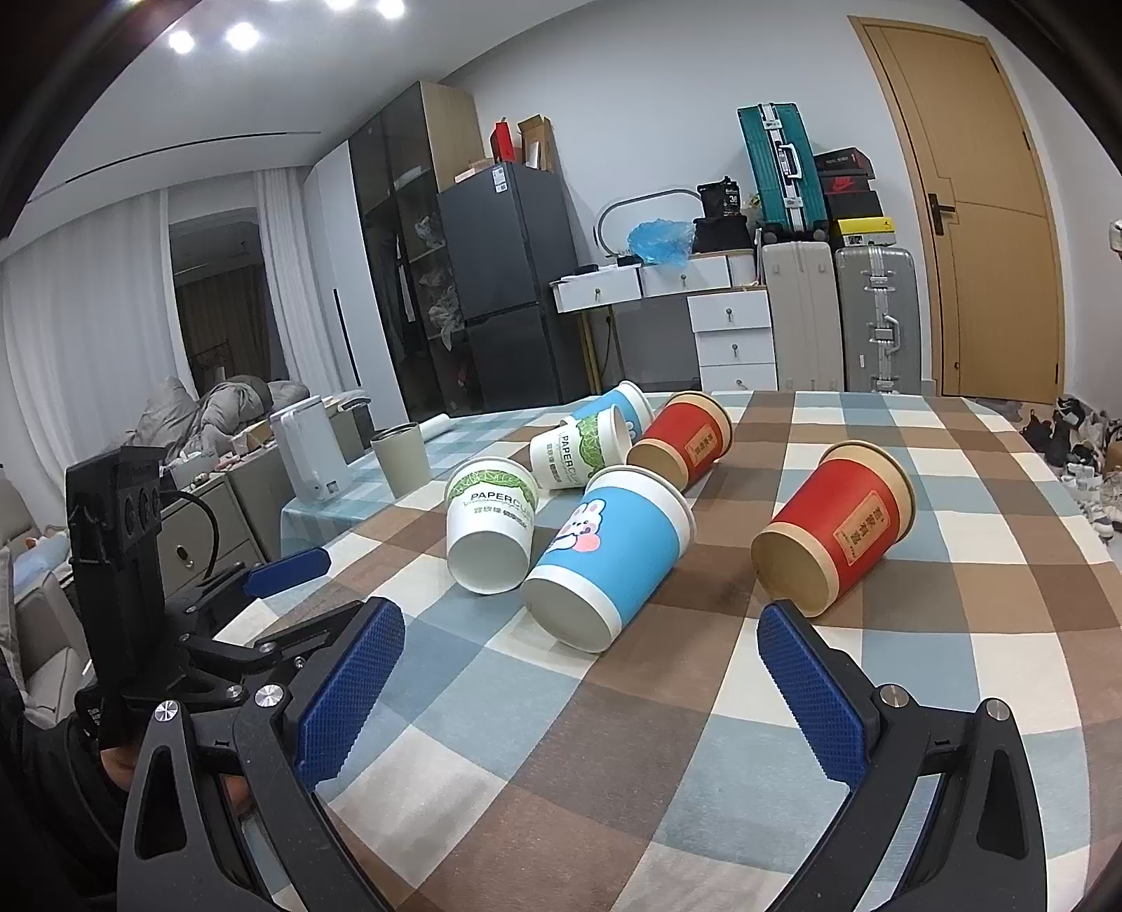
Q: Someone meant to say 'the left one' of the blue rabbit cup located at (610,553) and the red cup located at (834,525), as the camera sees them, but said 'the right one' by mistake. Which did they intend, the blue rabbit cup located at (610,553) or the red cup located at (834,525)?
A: the blue rabbit cup
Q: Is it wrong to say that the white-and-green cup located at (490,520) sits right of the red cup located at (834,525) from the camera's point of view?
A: yes
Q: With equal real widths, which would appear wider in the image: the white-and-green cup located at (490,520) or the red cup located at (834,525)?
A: the red cup
